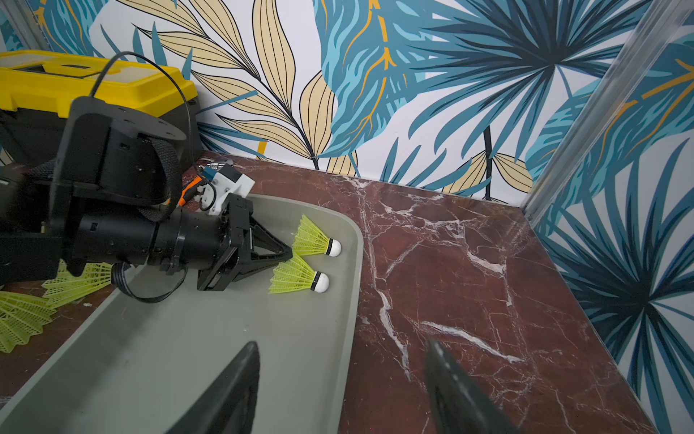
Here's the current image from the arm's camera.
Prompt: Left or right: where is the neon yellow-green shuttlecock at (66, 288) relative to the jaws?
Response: Confirmed: left.

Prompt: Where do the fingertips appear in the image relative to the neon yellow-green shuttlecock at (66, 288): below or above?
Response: The fingertips appear below the neon yellow-green shuttlecock at (66, 288) in the image.

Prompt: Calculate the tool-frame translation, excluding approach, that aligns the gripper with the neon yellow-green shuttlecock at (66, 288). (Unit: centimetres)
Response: The gripper should go 33.6 centimetres to the left and 11.9 centimetres down.

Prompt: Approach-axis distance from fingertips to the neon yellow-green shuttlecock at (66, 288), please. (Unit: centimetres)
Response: 16.1 centimetres ahead.

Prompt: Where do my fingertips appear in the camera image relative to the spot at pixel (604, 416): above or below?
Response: The fingertips appear above the spot at pixel (604, 416) in the camera image.

